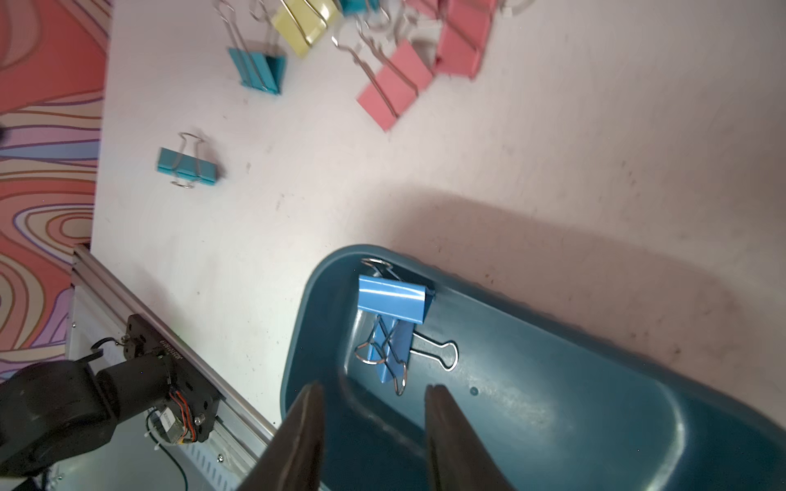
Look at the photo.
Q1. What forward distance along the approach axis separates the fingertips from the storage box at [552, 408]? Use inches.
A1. 2.2 in more.

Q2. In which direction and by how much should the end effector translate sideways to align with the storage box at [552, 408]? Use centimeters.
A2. Probably 11.3 cm to the right.

